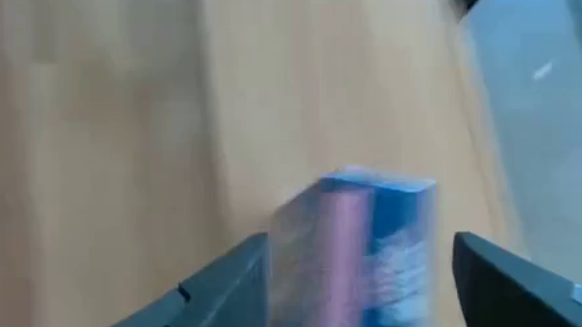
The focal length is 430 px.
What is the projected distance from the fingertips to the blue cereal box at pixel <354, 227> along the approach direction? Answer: 4.5 centimetres.
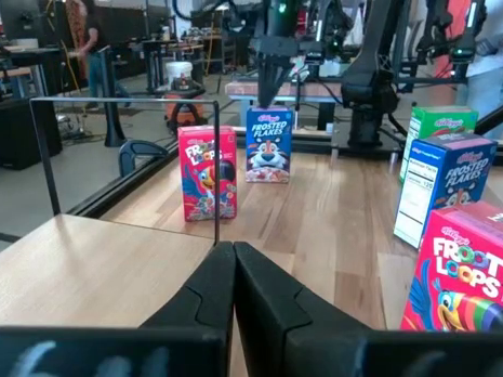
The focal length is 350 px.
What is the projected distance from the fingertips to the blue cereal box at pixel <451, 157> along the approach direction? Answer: 24.3 centimetres.
